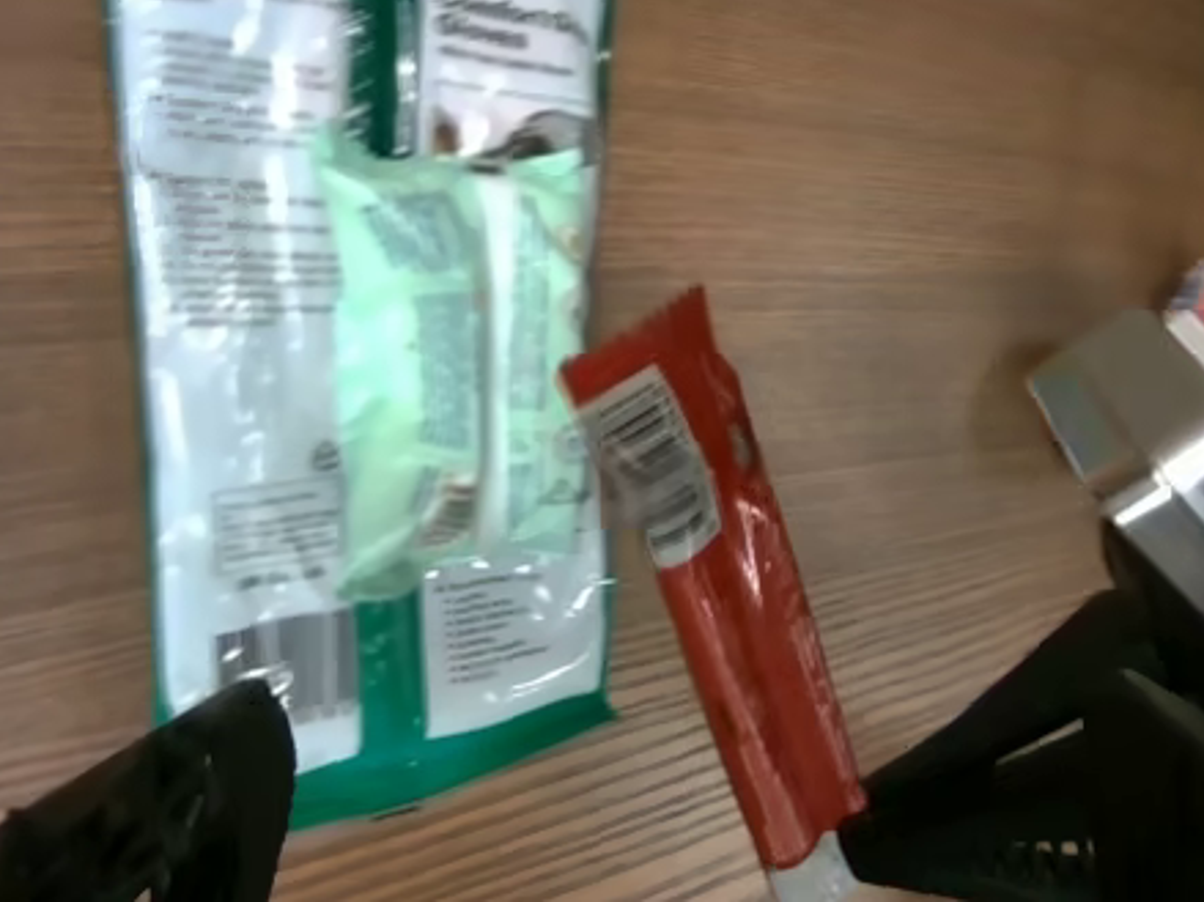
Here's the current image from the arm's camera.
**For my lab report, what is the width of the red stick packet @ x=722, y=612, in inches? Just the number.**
1

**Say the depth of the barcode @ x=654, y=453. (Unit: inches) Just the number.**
6

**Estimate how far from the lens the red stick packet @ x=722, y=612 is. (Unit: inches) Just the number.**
6

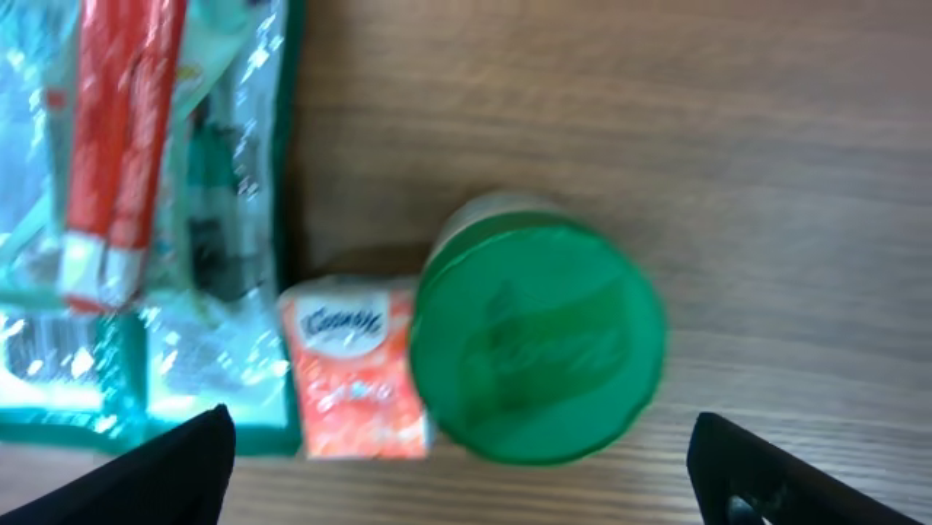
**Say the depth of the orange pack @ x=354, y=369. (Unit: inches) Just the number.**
7

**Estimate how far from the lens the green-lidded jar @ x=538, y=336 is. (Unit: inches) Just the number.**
5

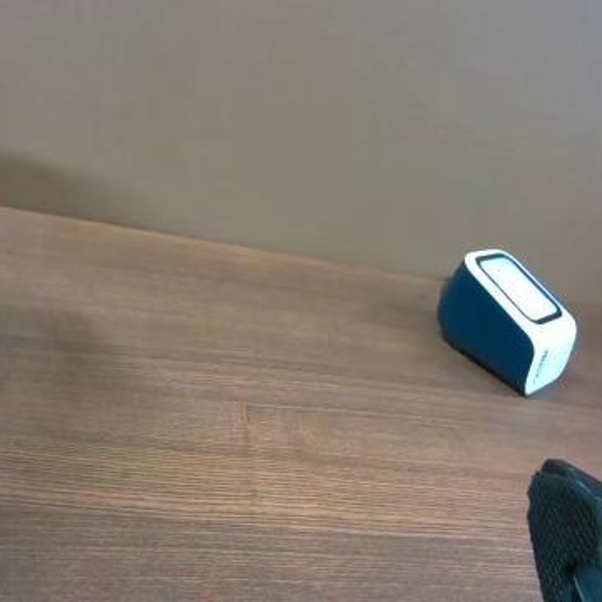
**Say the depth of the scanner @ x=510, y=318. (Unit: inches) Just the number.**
19

